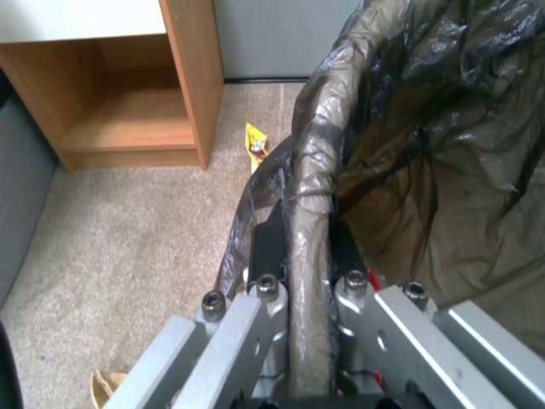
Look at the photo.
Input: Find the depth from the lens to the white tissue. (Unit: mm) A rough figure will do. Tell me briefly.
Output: I don't see a white tissue.
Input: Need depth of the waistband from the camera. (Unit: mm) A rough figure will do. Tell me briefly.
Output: The camera can't see the waistband from here.
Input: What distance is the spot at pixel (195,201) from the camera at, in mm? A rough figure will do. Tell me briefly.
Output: Its depth is about 686 millimeters.
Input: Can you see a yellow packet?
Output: yes
